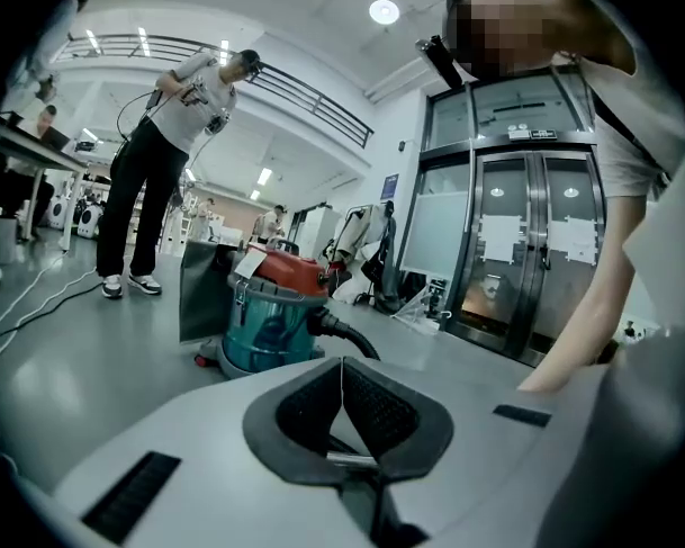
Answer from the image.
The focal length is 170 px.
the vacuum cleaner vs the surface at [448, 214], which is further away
the surface at [448, 214]
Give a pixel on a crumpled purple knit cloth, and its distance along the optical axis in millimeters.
crumpled purple knit cloth not visible
